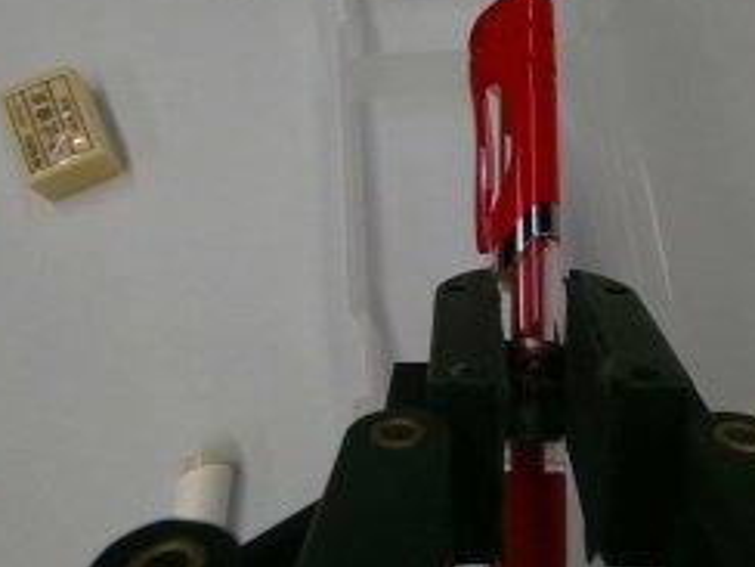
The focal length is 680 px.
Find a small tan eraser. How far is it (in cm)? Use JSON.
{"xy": [51, 116], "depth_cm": 19.0}
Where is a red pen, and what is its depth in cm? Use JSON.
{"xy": [512, 38], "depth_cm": 9.8}
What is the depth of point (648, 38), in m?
0.218
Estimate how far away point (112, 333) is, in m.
0.183
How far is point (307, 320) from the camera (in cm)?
18.5
